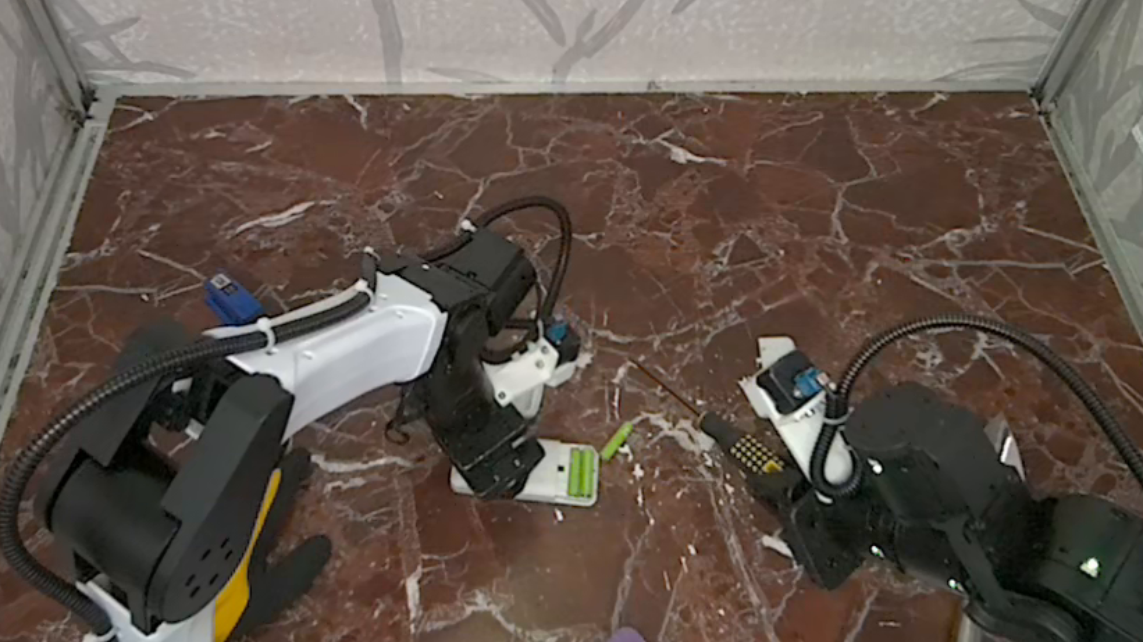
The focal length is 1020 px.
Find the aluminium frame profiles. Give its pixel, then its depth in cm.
(98, 100), 127.9 cm
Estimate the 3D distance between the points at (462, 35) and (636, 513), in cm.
59.7
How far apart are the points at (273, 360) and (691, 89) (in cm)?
82.2
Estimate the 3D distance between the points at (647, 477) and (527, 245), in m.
0.283
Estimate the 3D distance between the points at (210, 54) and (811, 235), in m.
0.745
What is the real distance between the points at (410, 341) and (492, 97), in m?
0.632
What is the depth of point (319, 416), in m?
0.588
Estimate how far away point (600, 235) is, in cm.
111.6
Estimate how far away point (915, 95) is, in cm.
125.0
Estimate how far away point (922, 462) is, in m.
0.563
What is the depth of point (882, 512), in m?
0.596
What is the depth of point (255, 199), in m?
1.148
